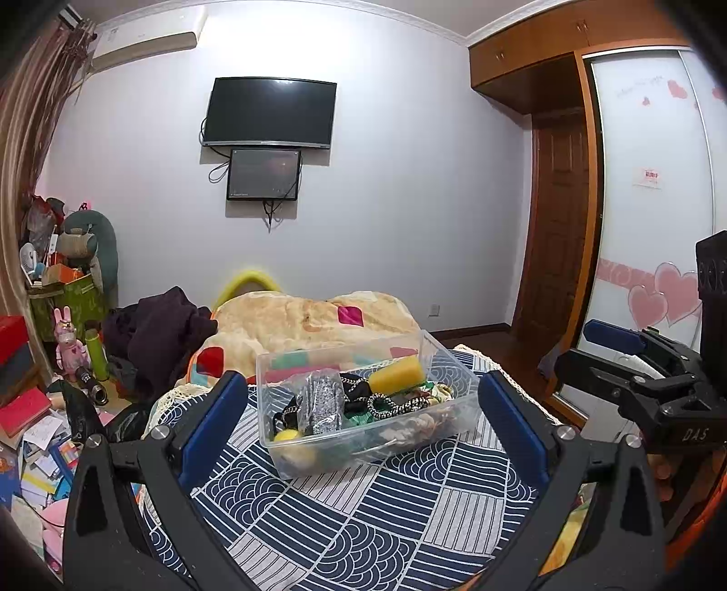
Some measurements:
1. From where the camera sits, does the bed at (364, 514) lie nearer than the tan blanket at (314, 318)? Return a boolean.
True
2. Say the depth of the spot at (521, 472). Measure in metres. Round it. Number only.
0.07
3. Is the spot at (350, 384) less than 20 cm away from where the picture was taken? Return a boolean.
False
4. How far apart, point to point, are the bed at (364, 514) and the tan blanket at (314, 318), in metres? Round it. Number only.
0.68
